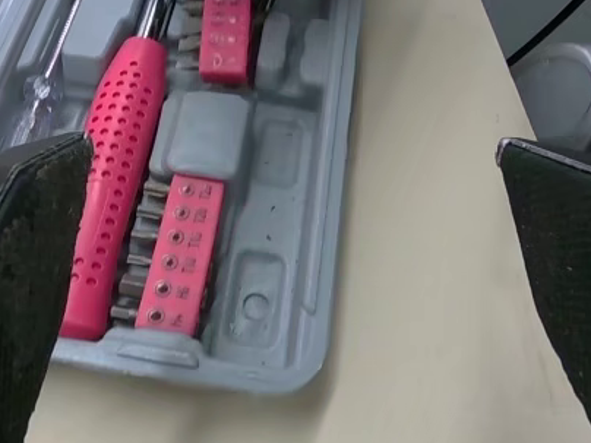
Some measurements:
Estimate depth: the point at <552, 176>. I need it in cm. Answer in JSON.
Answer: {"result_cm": 8.4}
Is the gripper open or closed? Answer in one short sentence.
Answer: The gripper is open.
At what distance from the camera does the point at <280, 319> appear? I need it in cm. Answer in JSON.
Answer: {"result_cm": 17.1}
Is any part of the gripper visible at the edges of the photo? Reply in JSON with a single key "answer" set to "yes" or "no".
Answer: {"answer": "yes"}
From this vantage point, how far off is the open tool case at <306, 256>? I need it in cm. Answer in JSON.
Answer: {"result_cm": 17.6}
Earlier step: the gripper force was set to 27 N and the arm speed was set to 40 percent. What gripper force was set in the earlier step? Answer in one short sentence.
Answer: The gripper force was set to 27 N.
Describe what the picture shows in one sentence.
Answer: A grey tool case holding a pink-handled tool and pink racks of metal bits lies on a pale surface, with dark gripper fingers at the left and right edges.
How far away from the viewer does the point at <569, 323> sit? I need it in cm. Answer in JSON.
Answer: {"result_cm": 8.1}
